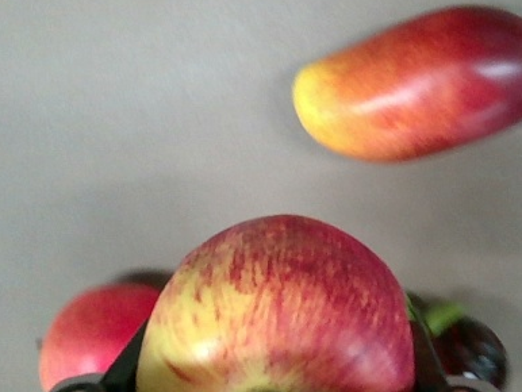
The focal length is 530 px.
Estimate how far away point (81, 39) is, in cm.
29.9
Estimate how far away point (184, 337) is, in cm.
11.1
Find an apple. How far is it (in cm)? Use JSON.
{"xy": [276, 375], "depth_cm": 10.7}
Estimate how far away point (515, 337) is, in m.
0.30
